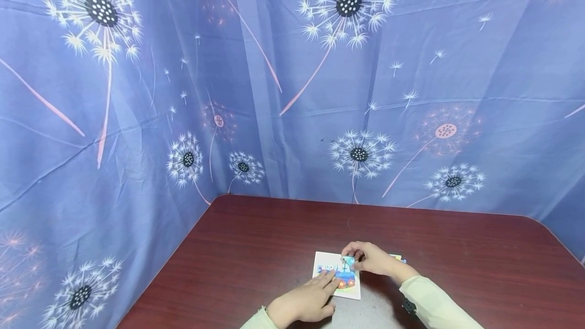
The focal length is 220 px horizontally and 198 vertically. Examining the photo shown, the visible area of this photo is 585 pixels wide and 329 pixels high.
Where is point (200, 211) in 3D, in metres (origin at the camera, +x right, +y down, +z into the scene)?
(-0.298, 0.174, 0.725)

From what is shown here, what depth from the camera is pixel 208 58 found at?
54.9 centimetres

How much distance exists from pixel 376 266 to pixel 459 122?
1.348 feet

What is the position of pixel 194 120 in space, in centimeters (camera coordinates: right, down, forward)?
(-28.5, -14.8, 65.3)

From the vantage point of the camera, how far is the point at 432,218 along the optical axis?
2.140 feet

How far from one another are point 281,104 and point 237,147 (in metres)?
0.23

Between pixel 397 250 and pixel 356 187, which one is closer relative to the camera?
pixel 397 250

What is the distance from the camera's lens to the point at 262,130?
61.5 centimetres

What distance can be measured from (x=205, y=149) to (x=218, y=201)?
0.23 metres

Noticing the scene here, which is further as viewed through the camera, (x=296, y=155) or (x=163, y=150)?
(x=296, y=155)

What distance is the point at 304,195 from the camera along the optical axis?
2.483 feet

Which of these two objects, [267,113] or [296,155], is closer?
[267,113]

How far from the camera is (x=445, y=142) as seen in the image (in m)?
0.54

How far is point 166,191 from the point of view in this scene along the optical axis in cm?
54.6

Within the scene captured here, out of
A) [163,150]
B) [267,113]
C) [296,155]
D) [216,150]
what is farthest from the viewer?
[216,150]

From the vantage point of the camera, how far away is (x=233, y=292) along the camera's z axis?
0.52 m

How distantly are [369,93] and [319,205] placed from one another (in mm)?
435

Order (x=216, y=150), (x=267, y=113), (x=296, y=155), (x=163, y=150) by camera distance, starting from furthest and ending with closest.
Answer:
(x=216, y=150)
(x=296, y=155)
(x=267, y=113)
(x=163, y=150)

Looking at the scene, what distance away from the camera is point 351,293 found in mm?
486

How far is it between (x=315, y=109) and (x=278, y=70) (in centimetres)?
13.3

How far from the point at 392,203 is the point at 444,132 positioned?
0.28 m

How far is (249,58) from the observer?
49.9 cm

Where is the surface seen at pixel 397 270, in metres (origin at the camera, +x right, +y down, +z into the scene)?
(0.213, 0.233, 0.428)
